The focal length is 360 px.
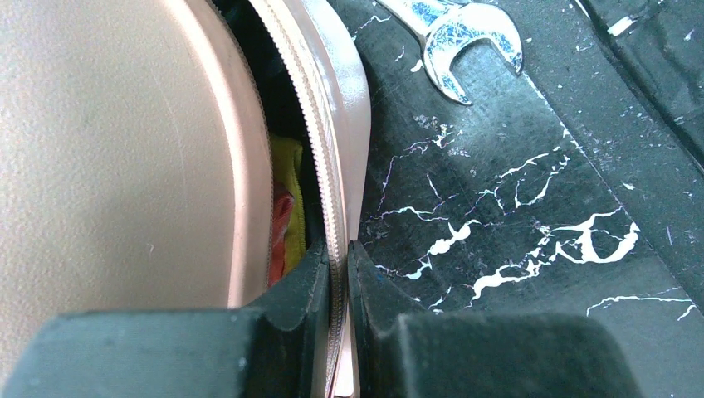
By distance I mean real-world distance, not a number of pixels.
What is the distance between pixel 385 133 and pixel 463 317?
192mm

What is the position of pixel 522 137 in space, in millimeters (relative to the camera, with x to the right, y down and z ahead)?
(93, -34, 188)

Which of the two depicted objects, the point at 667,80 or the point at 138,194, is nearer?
the point at 138,194

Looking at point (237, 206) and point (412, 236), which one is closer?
point (237, 206)

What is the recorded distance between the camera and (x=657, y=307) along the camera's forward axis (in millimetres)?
180

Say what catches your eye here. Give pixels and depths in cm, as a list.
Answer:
- luggage (108,149): 9.4 cm

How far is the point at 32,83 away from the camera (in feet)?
0.28

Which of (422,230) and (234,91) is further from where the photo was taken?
(422,230)

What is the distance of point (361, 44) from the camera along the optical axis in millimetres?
210

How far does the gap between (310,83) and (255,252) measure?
58mm

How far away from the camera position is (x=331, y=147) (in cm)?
11.2

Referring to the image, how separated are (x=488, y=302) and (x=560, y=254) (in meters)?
0.05

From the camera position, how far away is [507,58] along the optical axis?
0.595 ft

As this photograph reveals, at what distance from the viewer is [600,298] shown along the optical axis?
0.623ft

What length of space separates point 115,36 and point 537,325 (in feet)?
0.38

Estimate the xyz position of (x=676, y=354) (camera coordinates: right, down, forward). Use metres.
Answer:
(0.169, 0.078, 0.181)

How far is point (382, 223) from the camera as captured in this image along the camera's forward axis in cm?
23.2

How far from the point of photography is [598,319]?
193 millimetres
